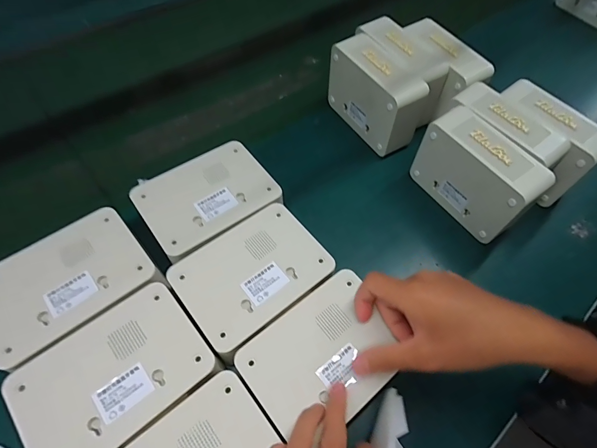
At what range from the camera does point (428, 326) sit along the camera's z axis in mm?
263

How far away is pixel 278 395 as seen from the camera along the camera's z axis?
292 mm

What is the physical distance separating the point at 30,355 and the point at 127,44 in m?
0.596

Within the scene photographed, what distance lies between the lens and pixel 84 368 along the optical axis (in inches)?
11.81

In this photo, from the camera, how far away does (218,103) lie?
56.5cm

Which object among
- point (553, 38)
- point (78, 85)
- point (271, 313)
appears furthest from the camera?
point (553, 38)

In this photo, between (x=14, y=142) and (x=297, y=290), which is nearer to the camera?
(x=297, y=290)

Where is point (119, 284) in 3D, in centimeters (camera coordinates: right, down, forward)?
(-16.6, 5.6, 33.8)

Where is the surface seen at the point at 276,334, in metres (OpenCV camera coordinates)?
(-0.020, 0.100, 0.320)

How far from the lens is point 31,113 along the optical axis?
539 millimetres

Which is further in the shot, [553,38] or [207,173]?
[553,38]

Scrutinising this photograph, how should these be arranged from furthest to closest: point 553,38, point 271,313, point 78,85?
point 553,38 > point 78,85 > point 271,313

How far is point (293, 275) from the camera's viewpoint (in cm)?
34.6

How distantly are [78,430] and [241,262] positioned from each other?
178 millimetres

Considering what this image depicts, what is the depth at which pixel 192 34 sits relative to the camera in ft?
2.472

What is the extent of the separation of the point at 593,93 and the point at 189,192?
85.6cm

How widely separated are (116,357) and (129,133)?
347 mm

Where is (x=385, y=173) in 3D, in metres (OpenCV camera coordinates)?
(0.124, -0.071, 0.484)

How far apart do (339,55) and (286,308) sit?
0.338 meters

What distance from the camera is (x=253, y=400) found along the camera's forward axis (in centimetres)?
29.0

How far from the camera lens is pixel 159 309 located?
327 millimetres

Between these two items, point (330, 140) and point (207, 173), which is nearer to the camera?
point (207, 173)

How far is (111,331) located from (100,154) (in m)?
0.286
